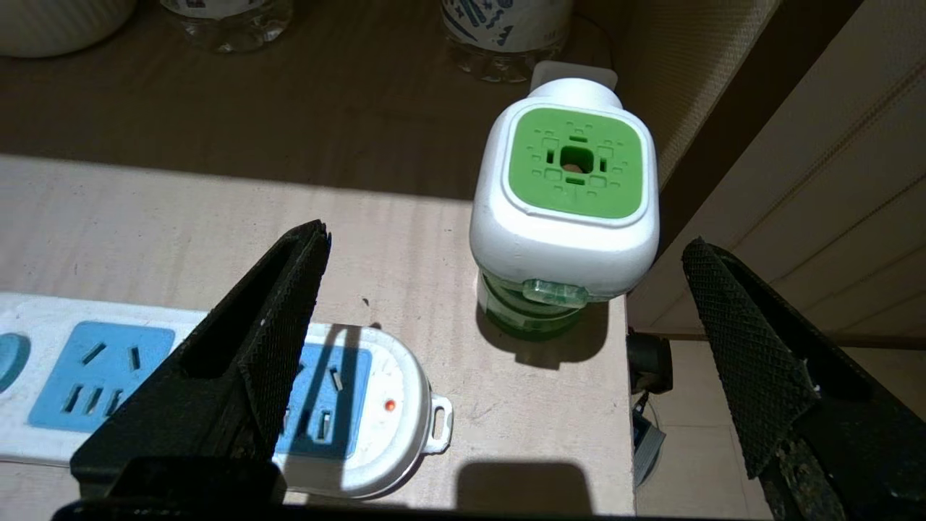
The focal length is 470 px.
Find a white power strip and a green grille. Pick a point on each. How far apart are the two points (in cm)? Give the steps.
White power strip: at (393, 440), depth ≈ 14.9 cm
Green grille: at (589, 142), depth ≈ 13.5 cm
Difference across the image ≈ 10.8 cm
Depth difference = 14.9 − 13.5 = 1.4 cm
Total distance = √(difference across the image² + depth difference²) = √(10.8² + 1.4²) = 10.9 cm
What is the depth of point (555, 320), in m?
0.176
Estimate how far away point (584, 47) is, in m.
0.272
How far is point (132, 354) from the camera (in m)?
0.159
